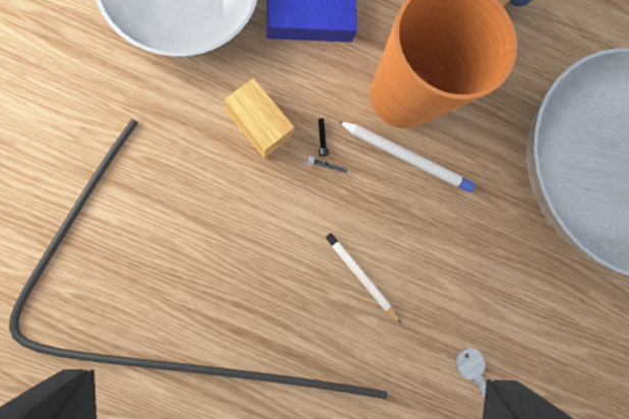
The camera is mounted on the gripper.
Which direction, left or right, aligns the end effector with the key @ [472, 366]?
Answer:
The key @ [472, 366]? right.
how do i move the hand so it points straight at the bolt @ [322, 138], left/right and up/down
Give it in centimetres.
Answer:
Move 2.2 cm right and 3.5 cm up.
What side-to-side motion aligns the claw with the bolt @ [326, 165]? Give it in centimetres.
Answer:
Should be 2.6 cm right.
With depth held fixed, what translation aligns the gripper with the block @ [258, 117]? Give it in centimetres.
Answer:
Just 3.1 cm left and 5.4 cm up.
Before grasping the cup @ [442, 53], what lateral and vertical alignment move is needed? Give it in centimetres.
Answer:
That's 12.4 cm right and 10.8 cm up.
